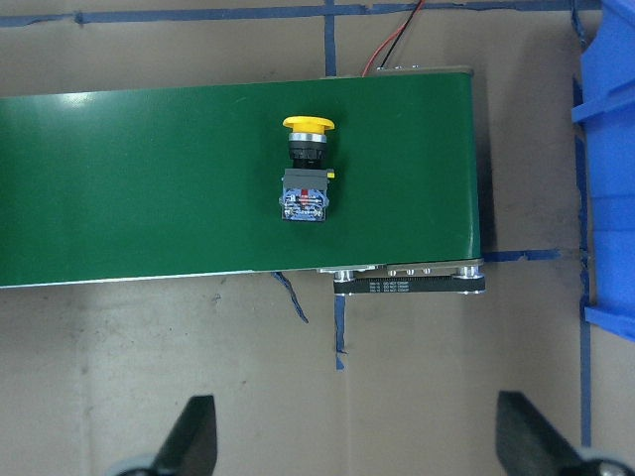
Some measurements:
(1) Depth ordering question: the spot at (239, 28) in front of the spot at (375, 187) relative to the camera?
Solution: nope
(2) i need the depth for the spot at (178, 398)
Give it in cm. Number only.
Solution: 44.1
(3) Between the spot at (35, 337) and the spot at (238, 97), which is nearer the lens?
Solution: spot at (238, 97)
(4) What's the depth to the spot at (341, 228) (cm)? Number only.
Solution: 36.9
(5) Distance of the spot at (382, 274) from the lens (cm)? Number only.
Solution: 39.4
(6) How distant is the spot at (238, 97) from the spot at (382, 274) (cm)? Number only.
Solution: 18.7
